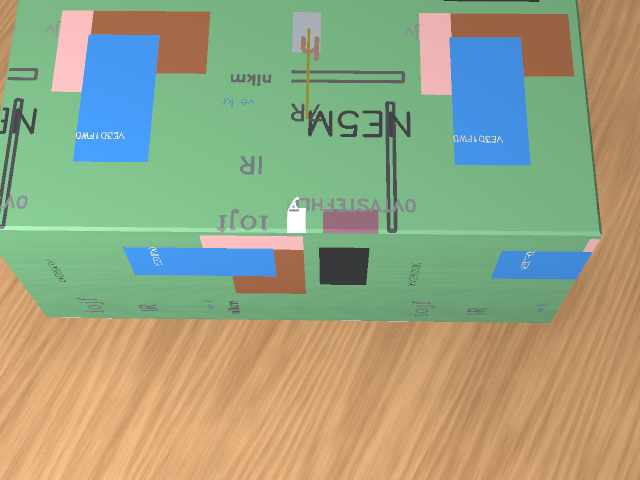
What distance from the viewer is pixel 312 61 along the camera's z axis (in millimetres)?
283

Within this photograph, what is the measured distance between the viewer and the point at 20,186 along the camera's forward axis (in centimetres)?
26.8

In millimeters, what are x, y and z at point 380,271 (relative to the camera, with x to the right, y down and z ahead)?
(17, 9, 286)

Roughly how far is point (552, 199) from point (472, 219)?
0.022 meters

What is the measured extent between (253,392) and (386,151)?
0.299 ft

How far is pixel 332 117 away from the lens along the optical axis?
276mm

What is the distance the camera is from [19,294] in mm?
330

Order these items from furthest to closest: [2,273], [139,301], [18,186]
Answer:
[2,273], [139,301], [18,186]

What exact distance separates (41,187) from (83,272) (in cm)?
3.2

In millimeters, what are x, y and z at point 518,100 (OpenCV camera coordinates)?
(53, -37, 277)

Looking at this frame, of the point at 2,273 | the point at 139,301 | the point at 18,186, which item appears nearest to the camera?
the point at 18,186

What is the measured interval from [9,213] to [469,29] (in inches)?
5.25

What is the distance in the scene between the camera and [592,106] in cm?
35.6

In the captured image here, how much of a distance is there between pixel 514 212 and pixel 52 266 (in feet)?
0.415

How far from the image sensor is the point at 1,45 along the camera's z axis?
14.48 inches

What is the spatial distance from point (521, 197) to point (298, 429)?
10.0 centimetres

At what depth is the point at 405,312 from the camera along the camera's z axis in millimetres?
317

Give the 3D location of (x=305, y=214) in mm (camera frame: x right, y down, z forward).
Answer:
(-4, -7, 264)

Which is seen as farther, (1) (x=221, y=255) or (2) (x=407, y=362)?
(2) (x=407, y=362)

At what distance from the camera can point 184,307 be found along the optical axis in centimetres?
31.5

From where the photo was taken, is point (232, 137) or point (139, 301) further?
point (139, 301)

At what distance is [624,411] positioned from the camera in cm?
31.3
